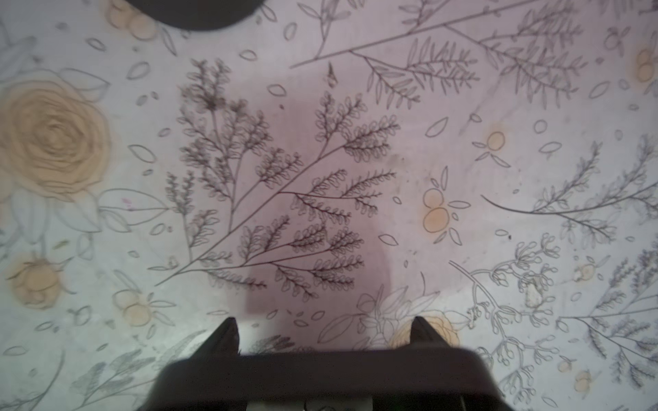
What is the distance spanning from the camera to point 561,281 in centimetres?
12.3

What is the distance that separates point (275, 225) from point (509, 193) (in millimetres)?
111

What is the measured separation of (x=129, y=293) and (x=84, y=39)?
9.2 cm

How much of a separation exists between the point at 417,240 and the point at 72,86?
0.148m

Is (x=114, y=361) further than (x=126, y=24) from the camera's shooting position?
Yes

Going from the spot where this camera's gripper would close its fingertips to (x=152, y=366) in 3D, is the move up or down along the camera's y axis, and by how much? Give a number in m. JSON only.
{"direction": "down", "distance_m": 0.021}

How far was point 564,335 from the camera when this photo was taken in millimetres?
129

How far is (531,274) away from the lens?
0.393 feet

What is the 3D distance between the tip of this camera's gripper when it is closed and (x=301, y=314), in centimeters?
1.6

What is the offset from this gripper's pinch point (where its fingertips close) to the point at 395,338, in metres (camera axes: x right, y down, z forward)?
(0.036, 0.015, 0.021)

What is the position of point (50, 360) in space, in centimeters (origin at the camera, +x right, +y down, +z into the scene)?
(-11.8, 6.5, 9.9)

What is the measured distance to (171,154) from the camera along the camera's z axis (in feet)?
0.297

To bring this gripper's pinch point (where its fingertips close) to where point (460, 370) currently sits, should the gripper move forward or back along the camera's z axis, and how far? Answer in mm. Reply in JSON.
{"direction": "back", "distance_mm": 33}

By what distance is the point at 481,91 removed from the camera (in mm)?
100

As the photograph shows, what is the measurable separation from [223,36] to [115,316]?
0.117m

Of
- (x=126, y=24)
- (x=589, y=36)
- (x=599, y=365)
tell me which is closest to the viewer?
(x=126, y=24)

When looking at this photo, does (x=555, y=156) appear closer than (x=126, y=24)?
No

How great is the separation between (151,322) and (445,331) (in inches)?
5.52

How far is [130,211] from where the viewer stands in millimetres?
92

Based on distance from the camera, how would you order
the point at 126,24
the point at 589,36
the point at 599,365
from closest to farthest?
the point at 126,24, the point at 589,36, the point at 599,365

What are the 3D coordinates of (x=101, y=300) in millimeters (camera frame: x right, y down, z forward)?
(-94, 40, 97)

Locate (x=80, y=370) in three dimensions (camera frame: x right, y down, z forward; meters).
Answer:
(-0.108, 0.070, 0.101)

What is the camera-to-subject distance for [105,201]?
0.091 metres

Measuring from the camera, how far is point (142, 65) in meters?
0.084

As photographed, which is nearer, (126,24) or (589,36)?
(126,24)

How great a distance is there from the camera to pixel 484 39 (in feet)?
0.317

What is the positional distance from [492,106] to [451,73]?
0.024 metres
